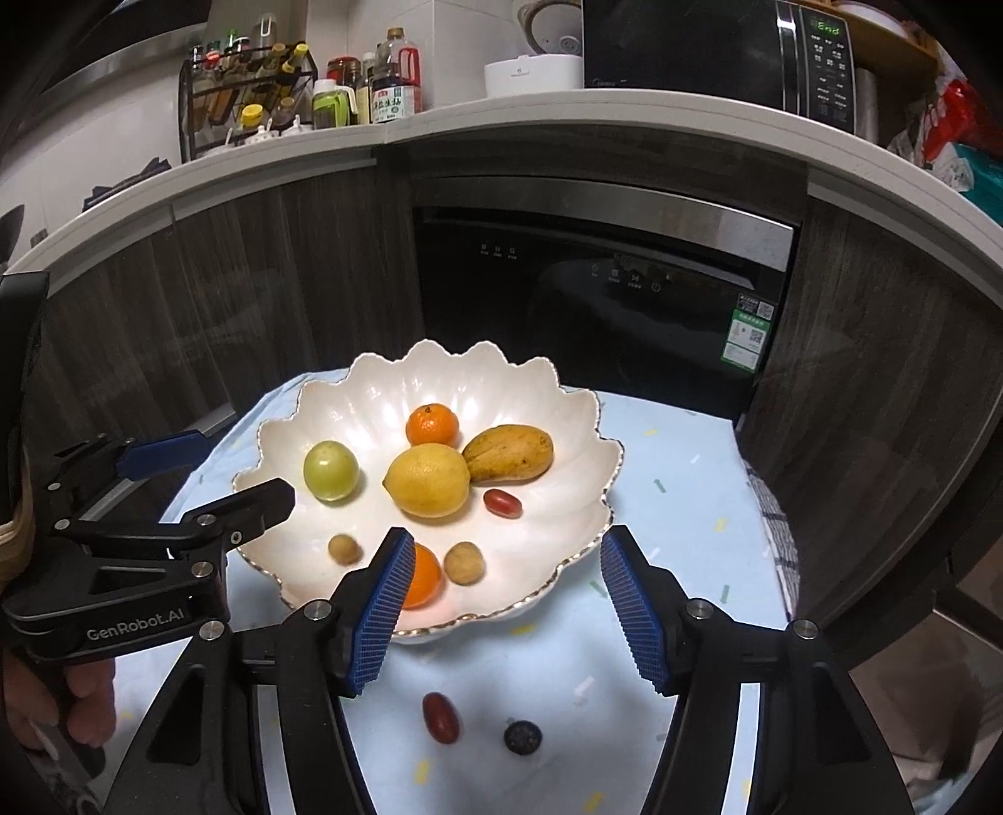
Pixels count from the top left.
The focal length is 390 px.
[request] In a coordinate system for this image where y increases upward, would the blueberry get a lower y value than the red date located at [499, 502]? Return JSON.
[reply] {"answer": "yes"}
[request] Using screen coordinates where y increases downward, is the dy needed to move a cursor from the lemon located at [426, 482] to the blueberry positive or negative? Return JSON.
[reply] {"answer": "positive"}
